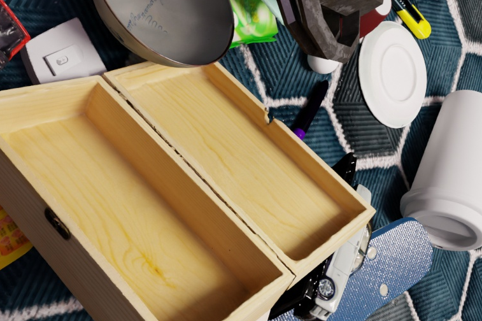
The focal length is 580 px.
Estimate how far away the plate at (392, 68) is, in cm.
84.6
